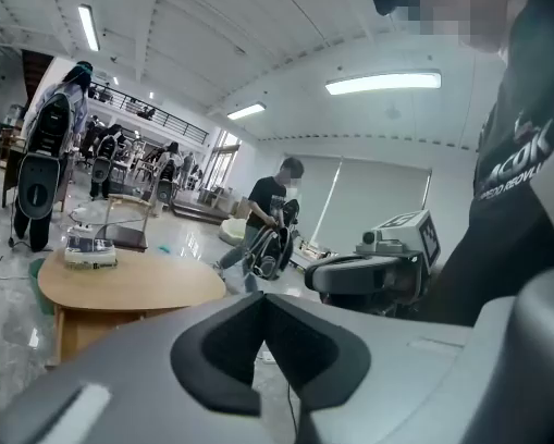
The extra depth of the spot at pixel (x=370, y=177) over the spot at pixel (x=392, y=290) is 2.82 meters.
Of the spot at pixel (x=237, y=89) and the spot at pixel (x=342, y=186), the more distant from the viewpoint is the spot at pixel (x=342, y=186).
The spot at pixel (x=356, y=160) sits 3.20 meters from the camera.
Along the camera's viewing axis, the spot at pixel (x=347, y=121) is 2.58 meters out.
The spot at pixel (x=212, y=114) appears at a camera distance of 3.67 meters.
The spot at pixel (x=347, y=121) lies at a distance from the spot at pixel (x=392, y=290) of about 3.28 meters.
